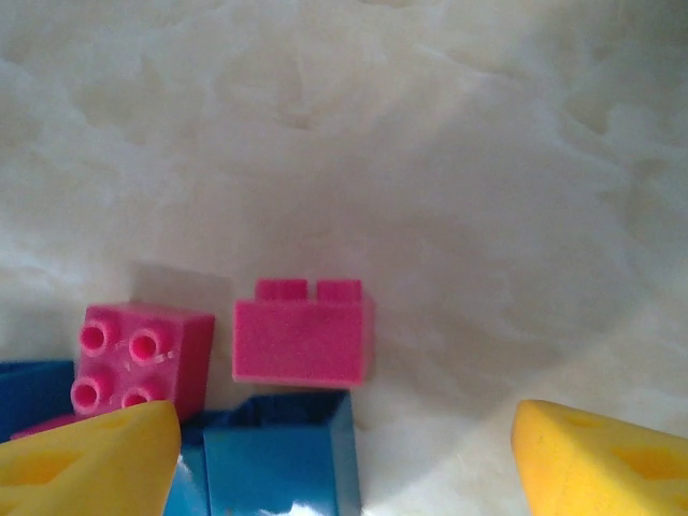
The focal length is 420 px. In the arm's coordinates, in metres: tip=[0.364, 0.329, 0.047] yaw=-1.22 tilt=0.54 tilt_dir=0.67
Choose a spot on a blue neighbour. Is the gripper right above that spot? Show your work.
Blue neighbour: pixel (286, 453)
Spot straight below the gripper: (367, 386)
Gap right in the picture: about -0.015 m
Gap up in the picture: about -0.009 m
Picture right, in the arm's axes = (cos(yaw), sin(yaw)) = (cos(-1.22), sin(-1.22)) = (0.344, -0.939)
Picture up, in the arm's axes = (-sin(yaw), cos(yaw)) = (0.939, 0.344)
Move = gap right * picture right + gap up * picture up = -0.015 * (0.344, -0.939) + (-0.009) * (0.939, 0.344) = (-0.014, 0.011) m
Target = tip + move = (0.364, 0.329) + (-0.014, 0.011) = (0.350, 0.340) m
Length of the move = sqrt((-0.014)^2 + 0.011^2) = 0.018 m
Lined up (within 0.02 m)? 0.018 < 0.02, so yes
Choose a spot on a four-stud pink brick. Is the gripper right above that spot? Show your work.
Four-stud pink brick: pixel (133, 354)
Spot straight below the gripper: (367, 386)
Gap right in the picture: about -0.059 m
Gap up in the picture: about 0.012 m
Picture right, in the arm's axes = (cos(yaw), sin(yaw)) = (cos(-1.22), sin(-1.22)) = (0.344, -0.939)
Picture up, in the arm's axes = (-sin(yaw), cos(yaw)) = (0.939, 0.344)
Move = gap right * picture right + gap up * picture up = -0.059 * (0.344, -0.939) + 0.012 * (0.939, 0.344) = (-0.009, 0.060) m
Target = tip + move = (0.364, 0.329) + (-0.009, 0.060) = (0.355, 0.389) m
Length of the move = sqrt((-0.009)^2 + 0.060^2) = 0.061 m
Lined up (within 0.02 m)? 0.061 >= 0.02, so no
